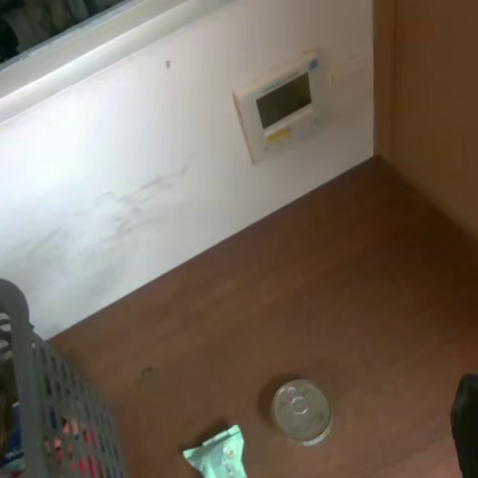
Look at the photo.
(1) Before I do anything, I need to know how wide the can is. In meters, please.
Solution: 0.078 metres.
